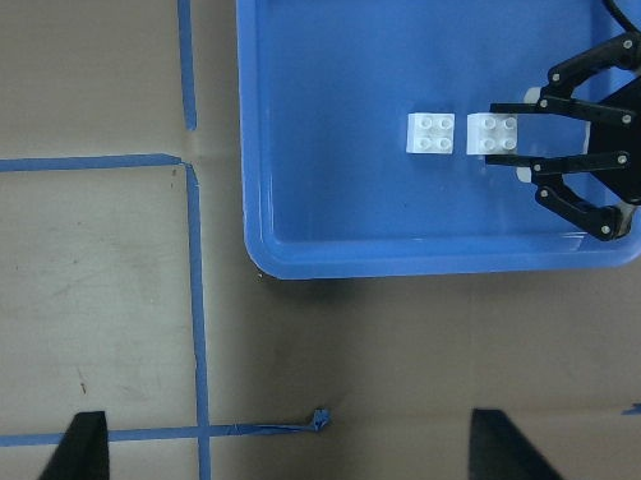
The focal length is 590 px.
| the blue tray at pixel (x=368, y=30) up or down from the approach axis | up |
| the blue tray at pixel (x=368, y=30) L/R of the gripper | right |
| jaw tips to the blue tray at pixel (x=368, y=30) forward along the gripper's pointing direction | 0.34 m |
